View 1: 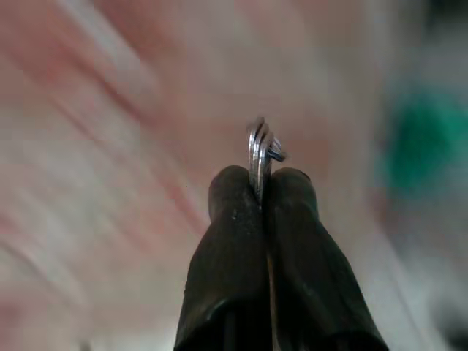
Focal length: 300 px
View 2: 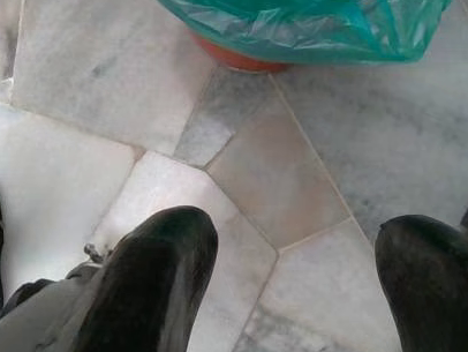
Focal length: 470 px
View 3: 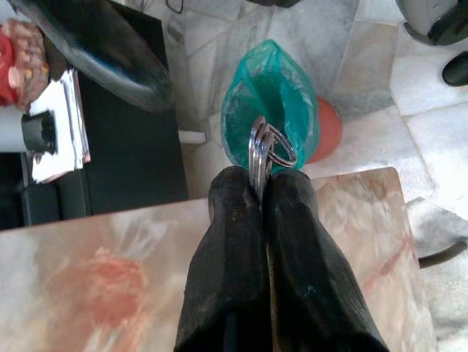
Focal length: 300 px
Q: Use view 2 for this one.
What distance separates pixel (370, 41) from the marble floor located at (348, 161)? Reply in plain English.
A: It's about 300mm.
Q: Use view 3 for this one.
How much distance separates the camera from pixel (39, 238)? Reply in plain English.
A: Its depth is about 149mm.
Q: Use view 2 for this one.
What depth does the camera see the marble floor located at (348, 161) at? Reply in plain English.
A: The marble floor located at (348, 161) sits about 642mm away.
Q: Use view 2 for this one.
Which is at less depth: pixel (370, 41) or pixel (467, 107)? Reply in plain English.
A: Looks like pixel (370, 41).
